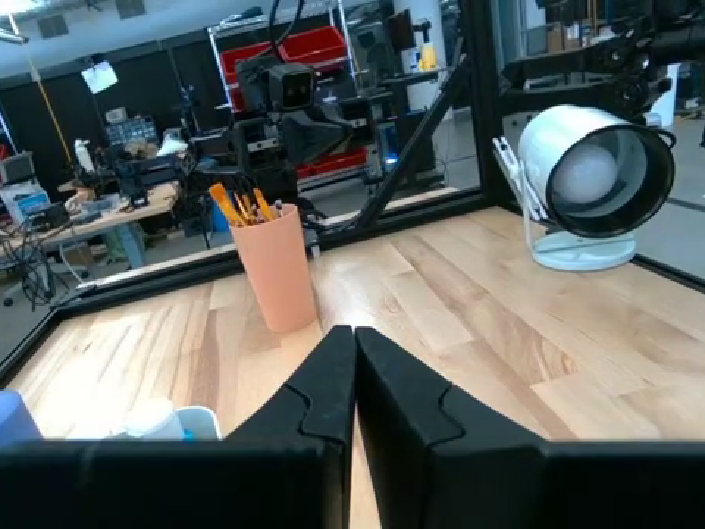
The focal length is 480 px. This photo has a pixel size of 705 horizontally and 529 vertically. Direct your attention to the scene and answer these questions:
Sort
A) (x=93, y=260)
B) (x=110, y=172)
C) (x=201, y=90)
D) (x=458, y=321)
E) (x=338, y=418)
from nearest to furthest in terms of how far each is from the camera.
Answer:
(x=338, y=418) < (x=458, y=321) < (x=110, y=172) < (x=93, y=260) < (x=201, y=90)

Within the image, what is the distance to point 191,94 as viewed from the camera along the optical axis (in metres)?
4.449

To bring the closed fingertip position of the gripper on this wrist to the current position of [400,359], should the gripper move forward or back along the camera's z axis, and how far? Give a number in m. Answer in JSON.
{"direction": "back", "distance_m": 0.023}

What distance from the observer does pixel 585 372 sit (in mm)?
374

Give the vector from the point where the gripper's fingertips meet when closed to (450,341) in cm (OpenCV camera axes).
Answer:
(8.9, 5.2, 34.1)

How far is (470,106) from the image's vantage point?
759 millimetres

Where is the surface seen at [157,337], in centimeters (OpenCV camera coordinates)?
(-25.0, 9.3, 58.9)

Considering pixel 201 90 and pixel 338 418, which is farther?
pixel 201 90

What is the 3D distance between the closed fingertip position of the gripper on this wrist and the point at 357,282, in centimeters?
50.7

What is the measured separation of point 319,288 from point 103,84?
4.670m

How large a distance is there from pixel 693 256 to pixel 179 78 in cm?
472.6

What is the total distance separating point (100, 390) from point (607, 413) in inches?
18.57

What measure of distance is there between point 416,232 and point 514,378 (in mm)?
398

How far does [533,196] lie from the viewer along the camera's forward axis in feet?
1.848

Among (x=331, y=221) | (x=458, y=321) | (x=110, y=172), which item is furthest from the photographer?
(x=110, y=172)

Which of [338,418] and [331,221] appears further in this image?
[331,221]

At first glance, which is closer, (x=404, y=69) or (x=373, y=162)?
(x=404, y=69)

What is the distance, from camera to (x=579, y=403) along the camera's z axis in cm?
34.6

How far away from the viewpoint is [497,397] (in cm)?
36.7

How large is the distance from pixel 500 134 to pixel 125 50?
14.992ft

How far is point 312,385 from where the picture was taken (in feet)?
0.245

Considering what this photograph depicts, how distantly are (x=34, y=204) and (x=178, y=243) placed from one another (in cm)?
143.4

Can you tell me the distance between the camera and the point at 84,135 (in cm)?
433.9

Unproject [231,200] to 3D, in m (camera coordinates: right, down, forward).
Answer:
(-0.130, -0.068, 0.497)

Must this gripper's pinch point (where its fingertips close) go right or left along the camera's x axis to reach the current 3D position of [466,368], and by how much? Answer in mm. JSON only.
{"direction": "right", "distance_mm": 94}

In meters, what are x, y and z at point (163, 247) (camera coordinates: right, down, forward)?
(-1.446, -0.130, 3.523)

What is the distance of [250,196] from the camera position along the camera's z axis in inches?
19.49
